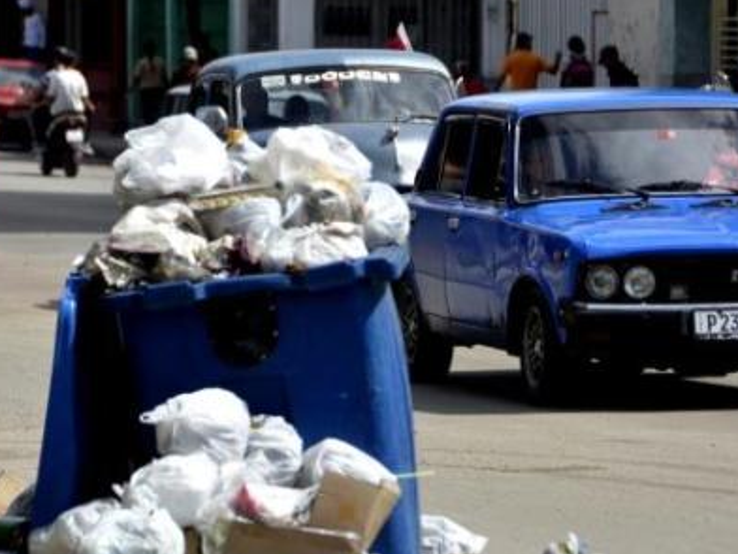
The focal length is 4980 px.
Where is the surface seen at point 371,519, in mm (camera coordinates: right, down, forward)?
(9, 735, 15123)

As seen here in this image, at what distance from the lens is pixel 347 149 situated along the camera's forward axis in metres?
17.1

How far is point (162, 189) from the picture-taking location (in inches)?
664

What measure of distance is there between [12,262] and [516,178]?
1783cm

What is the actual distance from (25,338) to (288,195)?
14896 millimetres

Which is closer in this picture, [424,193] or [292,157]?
[292,157]

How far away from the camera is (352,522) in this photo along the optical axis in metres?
15.1

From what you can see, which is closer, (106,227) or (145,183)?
(145,183)

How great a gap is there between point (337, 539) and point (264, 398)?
129 centimetres

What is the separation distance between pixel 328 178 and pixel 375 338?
111 centimetres

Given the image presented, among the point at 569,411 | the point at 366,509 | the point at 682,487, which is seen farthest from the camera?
the point at 569,411

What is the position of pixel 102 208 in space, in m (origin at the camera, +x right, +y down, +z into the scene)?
(-3.19, -0.82, 59.61)

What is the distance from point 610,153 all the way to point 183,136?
9.44 metres

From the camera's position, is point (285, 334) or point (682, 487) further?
point (682, 487)

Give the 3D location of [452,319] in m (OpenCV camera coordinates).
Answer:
(0.46, 0.23, 27.58)

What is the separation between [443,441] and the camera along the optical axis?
910 inches

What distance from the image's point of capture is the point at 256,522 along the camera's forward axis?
15272 millimetres

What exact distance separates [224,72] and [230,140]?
782 inches

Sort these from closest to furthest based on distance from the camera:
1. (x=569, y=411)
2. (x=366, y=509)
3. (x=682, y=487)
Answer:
(x=366, y=509) < (x=682, y=487) < (x=569, y=411)

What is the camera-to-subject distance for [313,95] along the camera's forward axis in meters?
37.4

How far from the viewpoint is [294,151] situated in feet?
55.6

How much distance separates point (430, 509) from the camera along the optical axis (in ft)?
63.4

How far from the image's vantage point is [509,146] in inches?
1048
